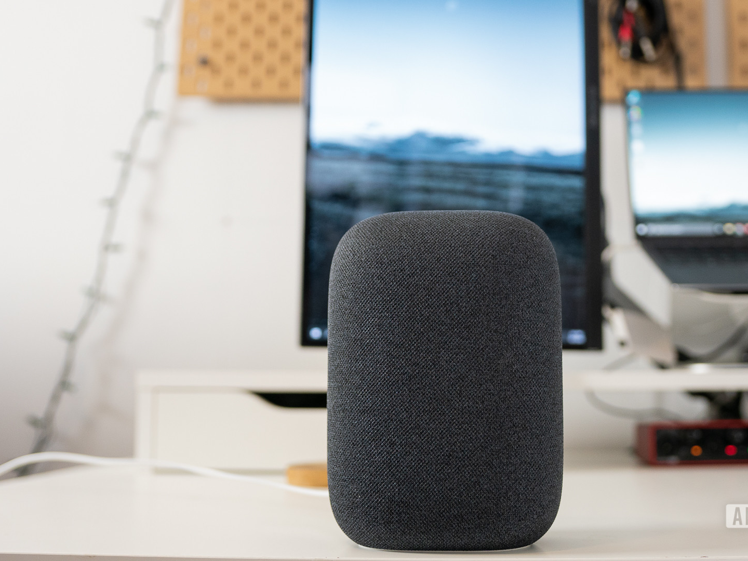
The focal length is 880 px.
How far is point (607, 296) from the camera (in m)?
0.86
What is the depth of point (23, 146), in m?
1.11
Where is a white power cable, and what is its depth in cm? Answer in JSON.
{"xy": [132, 461], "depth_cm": 68.3}
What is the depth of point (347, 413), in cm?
46.7
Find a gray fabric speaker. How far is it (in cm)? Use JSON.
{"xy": [443, 382], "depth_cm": 45.9}
